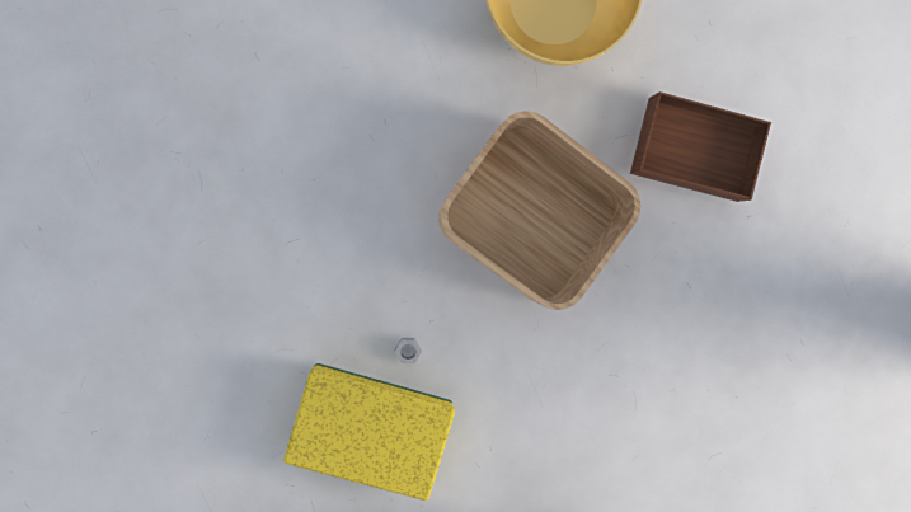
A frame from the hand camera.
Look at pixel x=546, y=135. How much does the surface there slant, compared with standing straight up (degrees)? 1°
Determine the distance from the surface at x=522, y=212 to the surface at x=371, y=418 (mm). 170 millimetres
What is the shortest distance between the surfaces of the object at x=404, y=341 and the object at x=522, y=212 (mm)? 68 millimetres
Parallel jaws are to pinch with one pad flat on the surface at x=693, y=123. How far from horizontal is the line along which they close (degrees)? 90°
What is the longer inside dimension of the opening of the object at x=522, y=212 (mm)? 98 millimetres
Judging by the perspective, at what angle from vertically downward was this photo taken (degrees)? 5°
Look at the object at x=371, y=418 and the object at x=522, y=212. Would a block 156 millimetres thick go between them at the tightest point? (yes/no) No
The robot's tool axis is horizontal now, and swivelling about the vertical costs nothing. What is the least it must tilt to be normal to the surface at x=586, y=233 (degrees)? 90°
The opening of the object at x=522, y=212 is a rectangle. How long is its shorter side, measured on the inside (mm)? 87 millimetres
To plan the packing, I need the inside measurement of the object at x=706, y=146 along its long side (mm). 77 millimetres
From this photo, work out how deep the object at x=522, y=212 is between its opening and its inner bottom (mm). 40 millimetres
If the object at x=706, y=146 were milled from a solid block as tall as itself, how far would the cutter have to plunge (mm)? 17 millimetres
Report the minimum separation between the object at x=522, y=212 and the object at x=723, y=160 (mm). 18 millimetres
